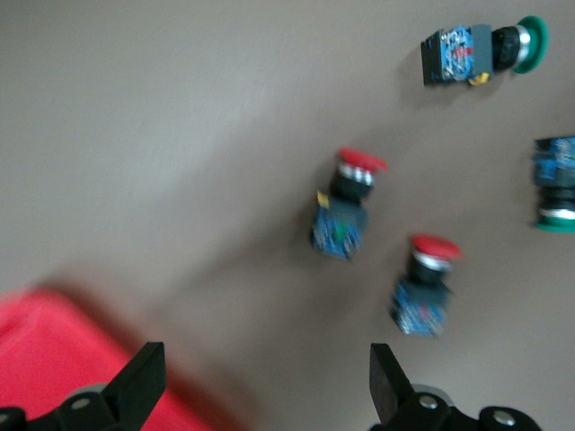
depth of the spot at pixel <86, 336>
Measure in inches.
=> 10.6 inches
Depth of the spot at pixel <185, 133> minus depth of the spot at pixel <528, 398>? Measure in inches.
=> -3.8 inches
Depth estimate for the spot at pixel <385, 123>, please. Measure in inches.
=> 11.0 inches
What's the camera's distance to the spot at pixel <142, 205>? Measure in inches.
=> 10.8 inches
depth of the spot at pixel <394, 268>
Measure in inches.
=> 12.3 inches
